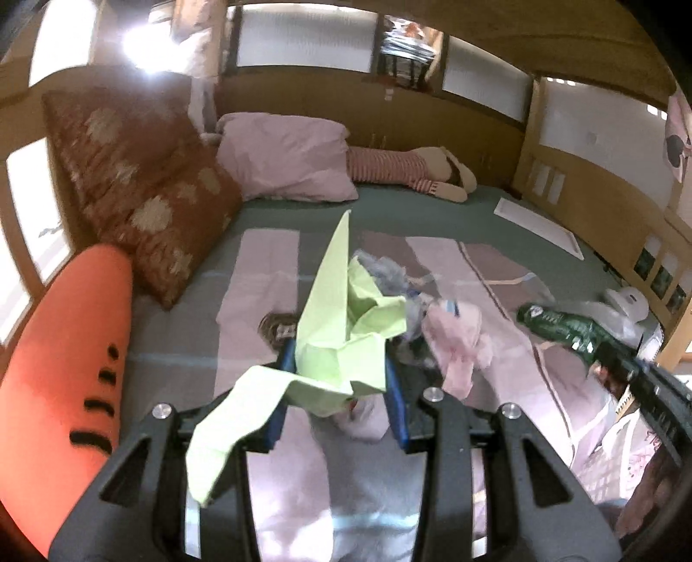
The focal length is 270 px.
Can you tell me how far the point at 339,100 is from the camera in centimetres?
111.9

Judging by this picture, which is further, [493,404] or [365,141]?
[365,141]

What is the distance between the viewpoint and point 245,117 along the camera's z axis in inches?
31.89

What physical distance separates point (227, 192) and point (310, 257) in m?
0.266

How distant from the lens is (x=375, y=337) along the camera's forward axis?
4.21 inches

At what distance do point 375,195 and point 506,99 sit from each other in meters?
1.309

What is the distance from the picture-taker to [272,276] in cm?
48.7

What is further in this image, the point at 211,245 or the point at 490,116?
the point at 490,116

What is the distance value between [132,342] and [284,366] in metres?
0.369

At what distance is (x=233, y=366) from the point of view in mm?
322

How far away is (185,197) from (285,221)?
0.965ft

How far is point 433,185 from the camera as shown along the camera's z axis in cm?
102.4

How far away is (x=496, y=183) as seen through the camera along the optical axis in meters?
1.468

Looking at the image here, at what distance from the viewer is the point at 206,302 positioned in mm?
408

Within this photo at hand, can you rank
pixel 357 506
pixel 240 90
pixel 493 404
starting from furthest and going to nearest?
pixel 240 90, pixel 493 404, pixel 357 506

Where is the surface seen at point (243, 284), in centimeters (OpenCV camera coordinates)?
(-16.3, 0.8, 45.6)

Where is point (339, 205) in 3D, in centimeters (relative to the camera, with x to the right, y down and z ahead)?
(1.4, -23.0, 80.7)

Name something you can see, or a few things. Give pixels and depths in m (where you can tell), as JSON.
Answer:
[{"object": "brown flowered pillow", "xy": [139, 190], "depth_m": 0.345}, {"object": "green wrapper", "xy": [558, 322], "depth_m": 0.158}, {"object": "pink pillow", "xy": [286, 156], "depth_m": 0.796}, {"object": "striped plush rabbit", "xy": [411, 169], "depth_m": 1.033}, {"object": "crumpled light green paper", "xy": [342, 320], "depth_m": 0.116}, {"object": "orange carrot cushion", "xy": [74, 355]}]
